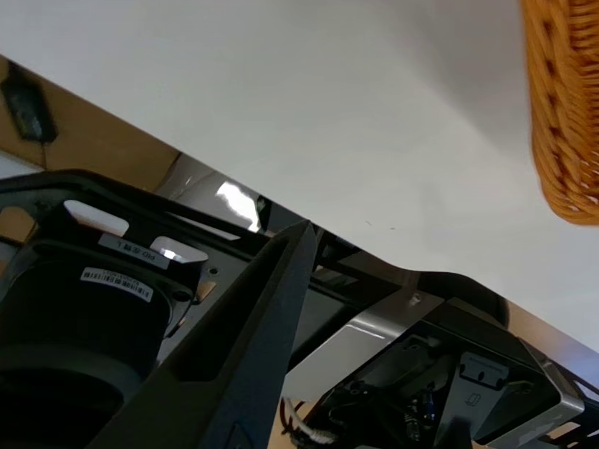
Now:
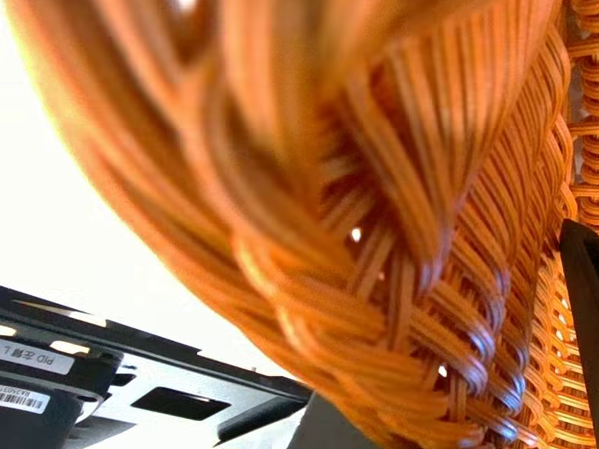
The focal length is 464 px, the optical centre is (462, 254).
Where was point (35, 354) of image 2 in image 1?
[141, 250]
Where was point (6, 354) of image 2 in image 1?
[120, 247]
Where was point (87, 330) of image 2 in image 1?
[187, 222]
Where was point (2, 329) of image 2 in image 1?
[117, 224]
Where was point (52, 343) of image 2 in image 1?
[154, 241]
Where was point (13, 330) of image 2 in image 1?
[126, 224]
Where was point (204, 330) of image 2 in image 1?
[307, 183]
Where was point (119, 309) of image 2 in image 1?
[243, 161]
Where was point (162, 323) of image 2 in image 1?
[274, 177]
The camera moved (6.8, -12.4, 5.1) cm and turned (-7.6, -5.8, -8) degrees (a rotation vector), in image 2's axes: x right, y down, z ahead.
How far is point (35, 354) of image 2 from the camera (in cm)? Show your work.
In image 1: (141, 250)
Lens distortion: small
Corrected for the turn = (141, 250) rotated by (7.6, 5.8, 8) degrees = (209, 151)
Shift in y = 151 - 354 = -203 px
Pixels from centre = 151 - 254 = -103 px
Depth = (focal length * move down - pixels from centre * move ahead) / shift = (464 * (-12.4) - (-103) * 5.1) / (-203) = (-5753.6 - (-525.3)) / (-203) = -5228.3 / (-203) = 25.8 cm
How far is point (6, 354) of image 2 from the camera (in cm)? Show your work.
In image 1: (120, 247)
Lens distortion: small
Corrected for the turn = (120, 247) rotated by (7.6, 5.8, 8) degrees = (191, 145)
Shift in y = 145 - 354 = -209 px
Pixels from centre = 145 - 254 = -109 px
Depth = (focal length * move down - pixels from centre * move ahead) / shift = (464 * (-12.4) - (-109) * 5.1) / (-209) = (-5753.6 - (-555.9)) / (-209) = -5197.7 / (-209) = 24.9 cm
